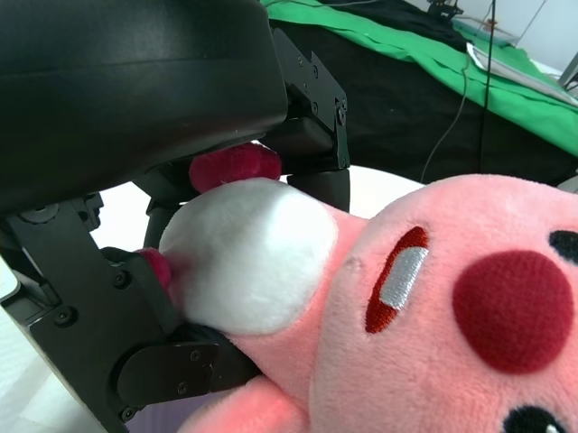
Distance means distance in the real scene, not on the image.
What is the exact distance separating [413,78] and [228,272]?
684 millimetres

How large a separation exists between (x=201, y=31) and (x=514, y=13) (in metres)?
2.022

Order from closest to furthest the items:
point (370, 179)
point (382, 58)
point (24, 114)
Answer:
1. point (24, 114)
2. point (370, 179)
3. point (382, 58)

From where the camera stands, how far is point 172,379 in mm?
87

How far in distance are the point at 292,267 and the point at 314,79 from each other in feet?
0.238

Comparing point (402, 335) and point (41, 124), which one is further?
point (402, 335)

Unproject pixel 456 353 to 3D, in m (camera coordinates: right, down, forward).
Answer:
(0.031, 0.027, 0.069)

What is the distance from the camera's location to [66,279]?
0.234 feet

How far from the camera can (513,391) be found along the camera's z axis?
0.208 feet

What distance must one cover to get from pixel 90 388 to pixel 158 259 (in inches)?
1.31

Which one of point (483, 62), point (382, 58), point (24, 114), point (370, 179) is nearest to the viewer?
point (24, 114)

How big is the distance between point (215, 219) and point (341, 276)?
4.2 cm

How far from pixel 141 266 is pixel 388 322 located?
5.8 cm

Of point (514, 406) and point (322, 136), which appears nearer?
point (514, 406)

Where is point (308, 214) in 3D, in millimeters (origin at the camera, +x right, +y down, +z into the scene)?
(4, -1, 104)

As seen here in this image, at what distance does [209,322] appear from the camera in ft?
0.327

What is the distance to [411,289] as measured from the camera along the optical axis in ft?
0.256

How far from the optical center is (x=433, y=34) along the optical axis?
889 millimetres

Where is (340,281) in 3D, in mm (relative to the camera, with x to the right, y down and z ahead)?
(12, 16, 90)

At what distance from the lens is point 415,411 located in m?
0.070

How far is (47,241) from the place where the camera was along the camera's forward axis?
6.8cm

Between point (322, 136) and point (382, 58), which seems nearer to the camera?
point (322, 136)

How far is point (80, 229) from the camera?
73 mm
